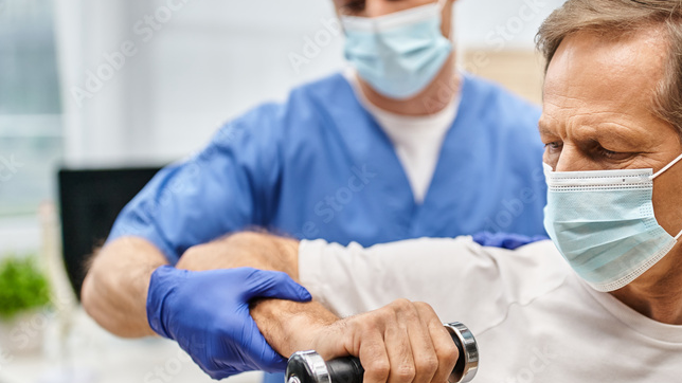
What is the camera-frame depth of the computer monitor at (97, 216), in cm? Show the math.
Opposite edges: (160, 167), (77, 298)
Actual size parallel to the image plane ~ 44.4 cm
Size in the image = sqrt((160 - 77)**2 + (298 - 167)**2) = 155 px
Focal length ~ 820 px
Distance = focal length * actual size / size in the image = 820 * 44.4 / 155 = 234.9 cm
